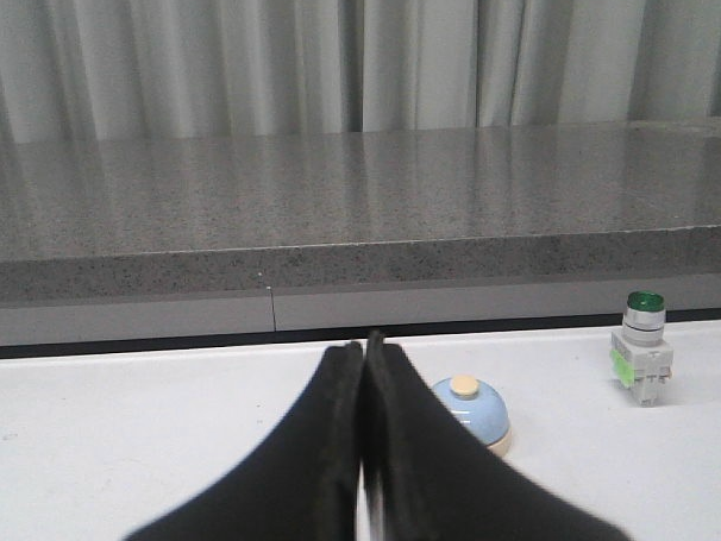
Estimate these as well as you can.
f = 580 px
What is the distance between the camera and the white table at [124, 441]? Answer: 42.7 centimetres
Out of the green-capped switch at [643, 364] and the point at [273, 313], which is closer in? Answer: the green-capped switch at [643, 364]
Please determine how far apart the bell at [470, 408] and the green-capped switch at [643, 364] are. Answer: 13.6 centimetres
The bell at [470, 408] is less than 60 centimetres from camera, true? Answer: yes
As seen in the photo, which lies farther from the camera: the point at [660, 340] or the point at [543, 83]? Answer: the point at [543, 83]
